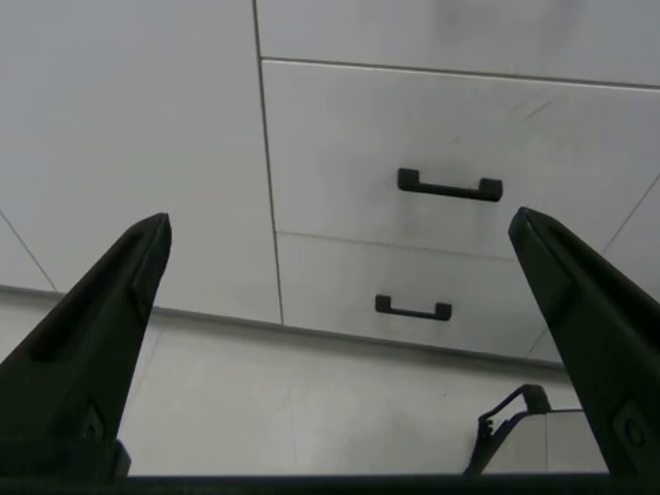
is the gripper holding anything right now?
No, it's empty.
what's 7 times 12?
7 times 12 is 84.
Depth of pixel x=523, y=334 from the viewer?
Pixel x=523, y=334 sits about 61.7 centimeters away.
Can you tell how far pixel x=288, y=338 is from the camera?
Maybe 78.1 centimeters.
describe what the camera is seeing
The view is of white cabinet fronts with dark handles, above a pale, plain surface. Two dark gripper fingers come in from the left and right sides. Near the bottom right there's a pale object with a dark handle-like piece on it, partly hidden by a finger.
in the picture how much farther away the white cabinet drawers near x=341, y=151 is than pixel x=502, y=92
The white cabinet drawers near x=341, y=151 sits 6.1 centimeters further back.
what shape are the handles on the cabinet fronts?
They're straight horizontal bars with a chunky block at each end.
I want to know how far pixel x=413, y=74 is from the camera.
Its depth is about 37.3 centimeters.
